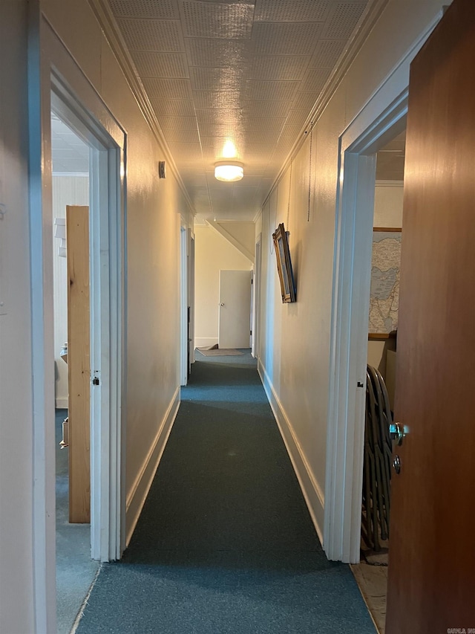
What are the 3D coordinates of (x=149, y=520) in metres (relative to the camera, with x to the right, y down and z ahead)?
(-0.50, 1.16, 2.42)

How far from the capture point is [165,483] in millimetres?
2875

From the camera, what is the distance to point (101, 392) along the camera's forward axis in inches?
77.8

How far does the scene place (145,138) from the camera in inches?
99.8

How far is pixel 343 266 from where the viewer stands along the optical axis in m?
2.00

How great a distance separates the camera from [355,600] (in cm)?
182

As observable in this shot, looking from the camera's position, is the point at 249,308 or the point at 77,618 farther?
the point at 249,308

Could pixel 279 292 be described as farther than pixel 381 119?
Yes

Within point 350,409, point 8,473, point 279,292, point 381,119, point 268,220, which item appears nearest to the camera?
point 8,473

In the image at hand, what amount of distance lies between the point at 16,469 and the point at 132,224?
1.42 metres

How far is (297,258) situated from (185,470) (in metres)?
1.79

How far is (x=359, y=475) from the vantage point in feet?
6.78

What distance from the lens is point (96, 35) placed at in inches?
61.2

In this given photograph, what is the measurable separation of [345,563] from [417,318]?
60.5 inches

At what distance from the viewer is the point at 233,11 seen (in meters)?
1.57

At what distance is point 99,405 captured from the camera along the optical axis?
198 cm

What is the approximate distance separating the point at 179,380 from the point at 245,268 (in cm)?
437

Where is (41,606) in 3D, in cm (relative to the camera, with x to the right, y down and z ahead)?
(-55, 82, 119)

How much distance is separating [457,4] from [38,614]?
6.11ft

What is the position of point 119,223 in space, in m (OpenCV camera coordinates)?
(-0.54, -0.43, 1.94)

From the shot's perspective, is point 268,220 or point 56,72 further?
point 268,220

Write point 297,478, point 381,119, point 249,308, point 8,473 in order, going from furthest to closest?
point 249,308
point 297,478
point 381,119
point 8,473

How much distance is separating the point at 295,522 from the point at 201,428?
1681 mm
